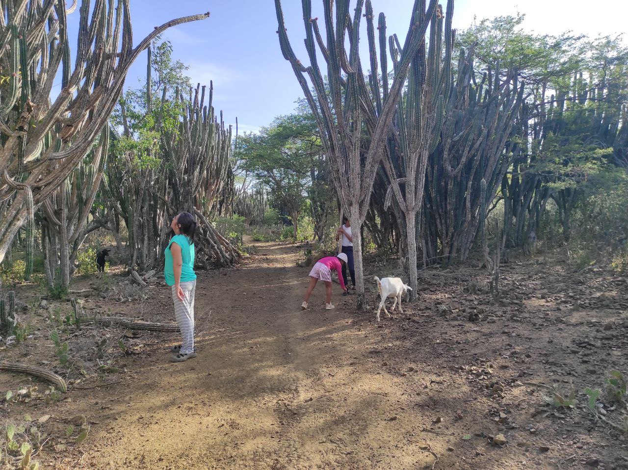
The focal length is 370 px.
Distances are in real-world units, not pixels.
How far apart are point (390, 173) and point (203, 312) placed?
3.53 m

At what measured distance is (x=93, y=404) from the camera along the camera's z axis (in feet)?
9.46

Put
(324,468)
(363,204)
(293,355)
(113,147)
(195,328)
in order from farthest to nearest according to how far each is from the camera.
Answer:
(113,147), (363,204), (195,328), (293,355), (324,468)

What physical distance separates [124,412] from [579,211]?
34.1ft

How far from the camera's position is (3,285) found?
663 cm

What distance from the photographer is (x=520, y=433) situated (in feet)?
7.69

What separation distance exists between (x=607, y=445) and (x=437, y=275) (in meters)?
4.89

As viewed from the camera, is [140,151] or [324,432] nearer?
[324,432]

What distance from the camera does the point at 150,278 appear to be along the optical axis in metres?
7.77

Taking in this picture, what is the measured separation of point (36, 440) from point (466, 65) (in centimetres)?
799

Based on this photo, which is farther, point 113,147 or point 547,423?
point 113,147

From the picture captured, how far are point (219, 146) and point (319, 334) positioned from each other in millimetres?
9801

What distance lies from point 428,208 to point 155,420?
6519mm

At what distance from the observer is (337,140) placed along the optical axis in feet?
18.3

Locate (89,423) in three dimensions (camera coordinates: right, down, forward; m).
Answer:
(-1.59, 1.33, 2.61)

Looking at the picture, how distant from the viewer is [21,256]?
9.36 meters

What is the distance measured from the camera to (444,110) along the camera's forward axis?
616cm

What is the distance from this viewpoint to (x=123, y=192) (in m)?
7.65

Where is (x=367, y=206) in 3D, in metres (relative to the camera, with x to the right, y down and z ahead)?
(0.84, -0.45, 5.82)

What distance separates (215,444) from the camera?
2.37 m

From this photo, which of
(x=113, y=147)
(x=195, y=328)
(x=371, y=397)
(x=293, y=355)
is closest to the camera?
(x=371, y=397)

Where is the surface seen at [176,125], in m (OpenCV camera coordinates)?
(-3.18, -2.53, 8.55)

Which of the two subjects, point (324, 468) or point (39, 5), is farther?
point (39, 5)
